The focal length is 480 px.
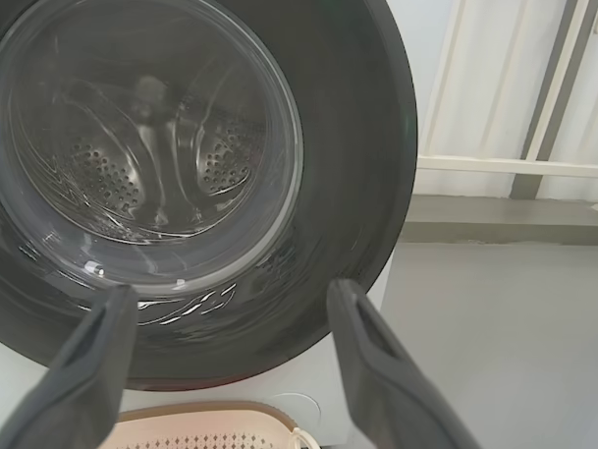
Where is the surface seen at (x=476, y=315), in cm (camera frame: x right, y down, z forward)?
(43.7, 22.8, 121.3)

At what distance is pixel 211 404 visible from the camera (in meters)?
0.618

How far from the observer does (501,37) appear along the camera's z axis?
64.24 inches

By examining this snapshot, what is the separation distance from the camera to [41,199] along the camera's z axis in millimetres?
500

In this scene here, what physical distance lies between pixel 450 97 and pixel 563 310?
0.763 m

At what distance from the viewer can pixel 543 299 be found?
1338 millimetres

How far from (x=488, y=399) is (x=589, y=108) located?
4.595 ft

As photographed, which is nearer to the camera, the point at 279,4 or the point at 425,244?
the point at 279,4

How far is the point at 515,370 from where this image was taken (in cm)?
102.3

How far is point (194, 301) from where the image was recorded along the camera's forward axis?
52.2 cm

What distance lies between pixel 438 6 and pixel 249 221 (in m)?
0.293

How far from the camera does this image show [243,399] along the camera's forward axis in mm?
639

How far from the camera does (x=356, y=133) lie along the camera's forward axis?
43.2cm

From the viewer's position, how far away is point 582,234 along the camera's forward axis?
69.79 inches

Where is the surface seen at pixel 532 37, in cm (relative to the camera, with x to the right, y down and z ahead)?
(78.0, -62.2, 169.5)

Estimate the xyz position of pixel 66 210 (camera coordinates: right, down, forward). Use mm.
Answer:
(-259, -15, 514)

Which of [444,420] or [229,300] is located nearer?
[444,420]

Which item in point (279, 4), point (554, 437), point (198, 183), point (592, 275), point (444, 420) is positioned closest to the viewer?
point (444, 420)

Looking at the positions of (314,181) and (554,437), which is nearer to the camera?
(314,181)

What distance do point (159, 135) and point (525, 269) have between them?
4.343 ft

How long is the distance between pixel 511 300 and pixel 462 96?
2.384 ft

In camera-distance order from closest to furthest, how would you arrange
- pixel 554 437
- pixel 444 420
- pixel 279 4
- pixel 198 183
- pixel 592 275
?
pixel 444 420
pixel 279 4
pixel 198 183
pixel 554 437
pixel 592 275

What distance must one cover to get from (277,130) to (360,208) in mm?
119
